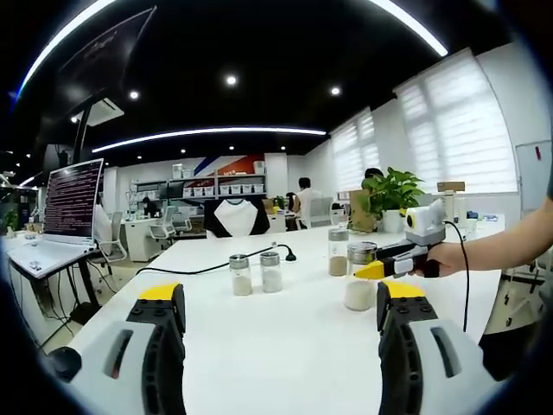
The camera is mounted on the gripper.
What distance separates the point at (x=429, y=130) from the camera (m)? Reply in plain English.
1.71 m or so.
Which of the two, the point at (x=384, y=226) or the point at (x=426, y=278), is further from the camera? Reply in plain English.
It's the point at (x=384, y=226).
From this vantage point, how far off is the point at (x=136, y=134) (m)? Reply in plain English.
Looks like 3.09 m.
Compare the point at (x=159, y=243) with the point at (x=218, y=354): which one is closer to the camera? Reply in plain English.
The nearer one is the point at (x=218, y=354).
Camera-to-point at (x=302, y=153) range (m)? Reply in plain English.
Depth: 5.73 m.
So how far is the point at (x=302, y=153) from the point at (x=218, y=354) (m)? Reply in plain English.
They're about 5.91 m apart.
